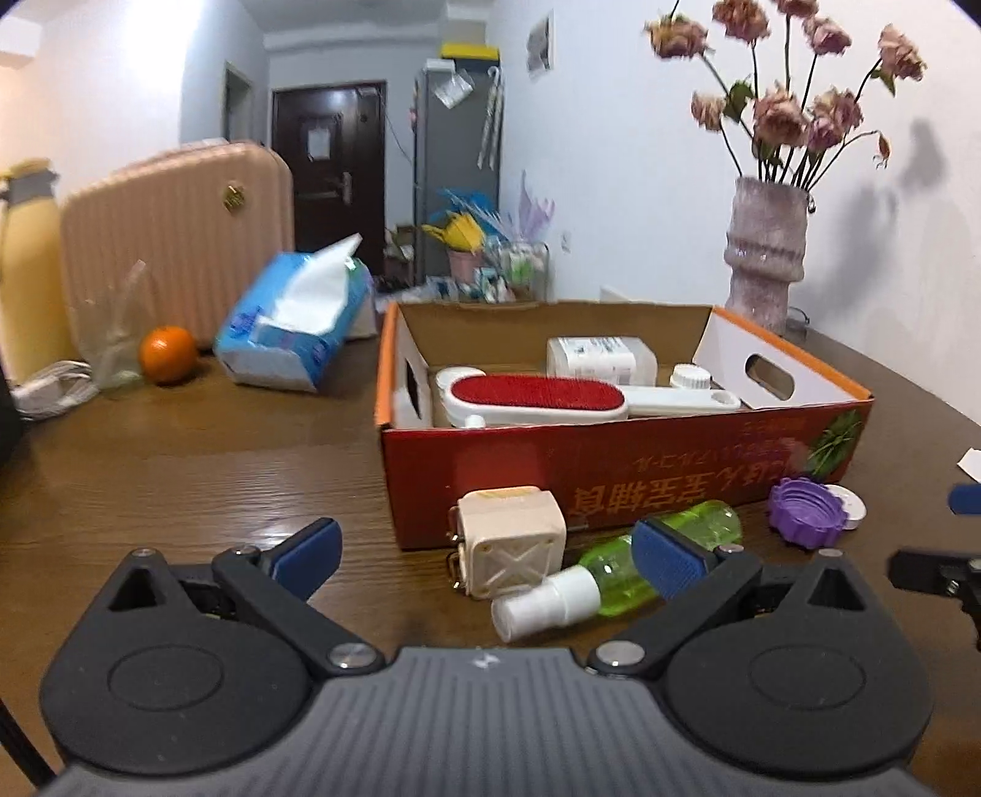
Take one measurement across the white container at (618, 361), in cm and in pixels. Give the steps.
Actual size ≈ 8.9 cm
Edge pixels: (547, 359), (657, 362)
Apparent size = sqrt((657 - 547)^2 + (362 - 359)^2) = 110 px
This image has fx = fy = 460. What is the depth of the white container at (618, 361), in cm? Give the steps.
Depth = focal length * actual size / apparent size = 460 * 8.9 / 110 = 37.2 cm
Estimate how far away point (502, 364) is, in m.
0.419
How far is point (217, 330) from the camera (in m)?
0.446
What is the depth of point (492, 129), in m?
2.601
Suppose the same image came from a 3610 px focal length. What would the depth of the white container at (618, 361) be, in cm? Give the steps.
Depth = focal length * actual size / apparent size = 3610 * 8.9 / 110 = 292.1 cm
